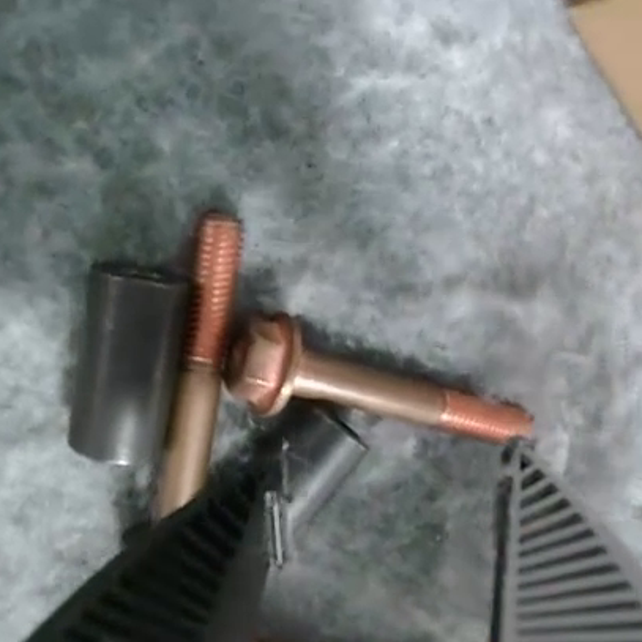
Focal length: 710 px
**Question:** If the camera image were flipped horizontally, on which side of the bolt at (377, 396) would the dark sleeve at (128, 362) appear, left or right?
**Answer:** right

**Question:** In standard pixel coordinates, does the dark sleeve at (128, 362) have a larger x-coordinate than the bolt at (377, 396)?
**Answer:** no

